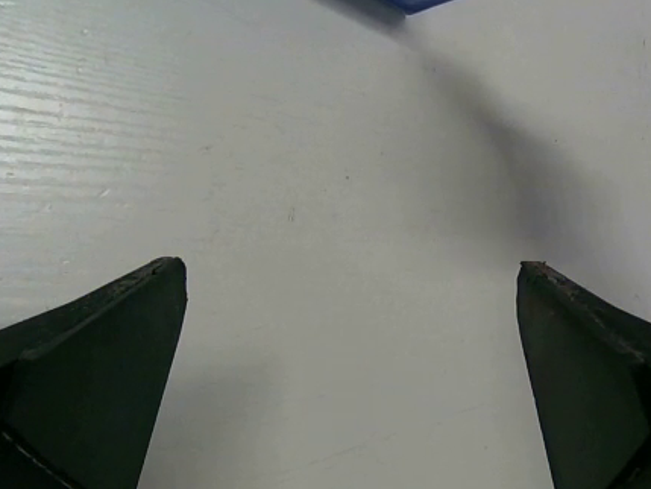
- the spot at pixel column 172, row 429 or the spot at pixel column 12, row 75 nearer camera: the spot at pixel column 12, row 75
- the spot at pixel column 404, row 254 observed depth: 315 mm
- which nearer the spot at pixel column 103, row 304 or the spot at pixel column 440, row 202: the spot at pixel column 103, row 304
